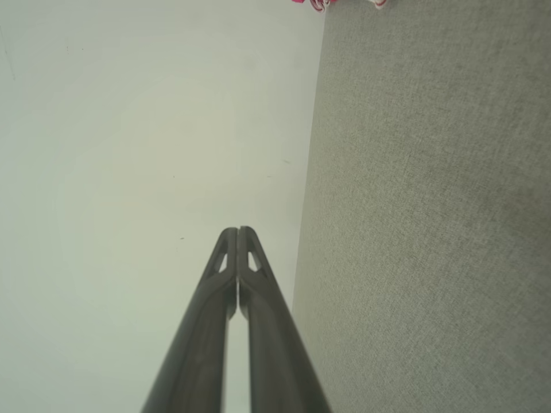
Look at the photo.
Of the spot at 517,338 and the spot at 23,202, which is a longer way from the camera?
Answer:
The spot at 23,202
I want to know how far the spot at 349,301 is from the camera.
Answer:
11.1 in
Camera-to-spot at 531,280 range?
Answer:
4.9 in
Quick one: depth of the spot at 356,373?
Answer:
10.6 in
